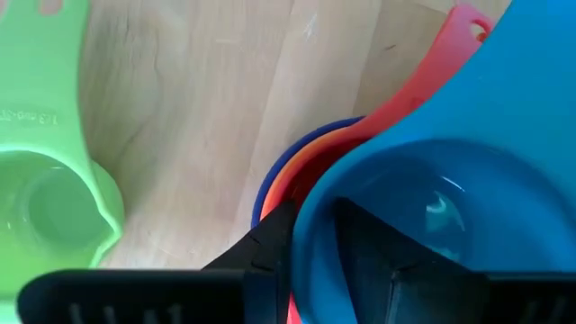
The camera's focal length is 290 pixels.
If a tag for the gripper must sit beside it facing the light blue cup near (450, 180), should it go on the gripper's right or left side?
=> Right
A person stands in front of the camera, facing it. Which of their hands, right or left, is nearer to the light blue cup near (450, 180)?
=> Left
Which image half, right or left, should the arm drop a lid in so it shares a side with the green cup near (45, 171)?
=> Left
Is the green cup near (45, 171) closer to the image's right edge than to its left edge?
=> No
